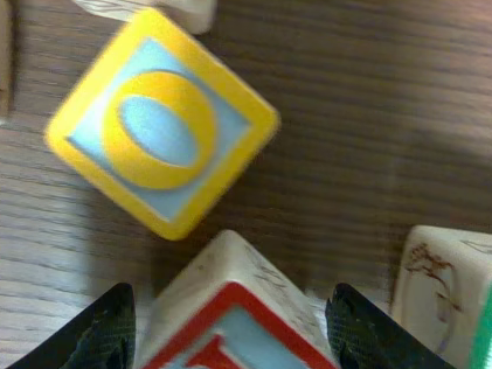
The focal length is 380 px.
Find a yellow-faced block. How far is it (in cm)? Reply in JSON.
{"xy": [161, 125], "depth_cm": 6.4}
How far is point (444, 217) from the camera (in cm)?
10.0
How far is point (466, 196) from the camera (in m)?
0.099
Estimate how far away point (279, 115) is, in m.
0.094
